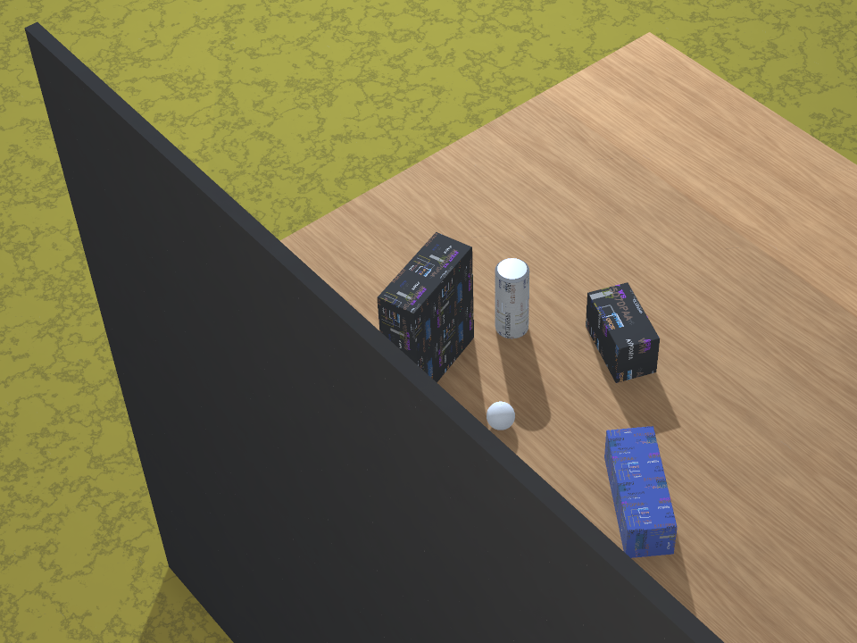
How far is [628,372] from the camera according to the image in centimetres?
244.5

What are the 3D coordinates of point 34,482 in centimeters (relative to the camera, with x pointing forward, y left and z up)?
(319.4, 78.8, -32.2)

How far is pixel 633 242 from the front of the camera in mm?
2663

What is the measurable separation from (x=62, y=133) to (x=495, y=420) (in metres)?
0.749

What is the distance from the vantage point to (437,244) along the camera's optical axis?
2.386m

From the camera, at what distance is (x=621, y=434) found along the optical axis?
230.2 centimetres

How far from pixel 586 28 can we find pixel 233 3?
94.5cm

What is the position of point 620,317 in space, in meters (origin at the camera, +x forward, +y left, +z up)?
(2.441, -0.294, 0.006)

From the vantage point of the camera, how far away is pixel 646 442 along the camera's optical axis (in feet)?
7.514

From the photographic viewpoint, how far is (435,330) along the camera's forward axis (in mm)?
2381

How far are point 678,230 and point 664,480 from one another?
58.0 centimetres

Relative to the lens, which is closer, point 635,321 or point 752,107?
point 635,321

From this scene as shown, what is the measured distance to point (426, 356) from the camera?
2.390 metres

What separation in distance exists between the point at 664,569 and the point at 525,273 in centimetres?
50.2

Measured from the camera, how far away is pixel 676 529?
86.28 inches

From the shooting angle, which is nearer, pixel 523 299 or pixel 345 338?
pixel 345 338

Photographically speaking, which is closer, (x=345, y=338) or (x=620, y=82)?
(x=345, y=338)

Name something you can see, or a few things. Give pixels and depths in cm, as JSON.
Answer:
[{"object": "ball", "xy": [500, 415], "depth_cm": 236.8}]
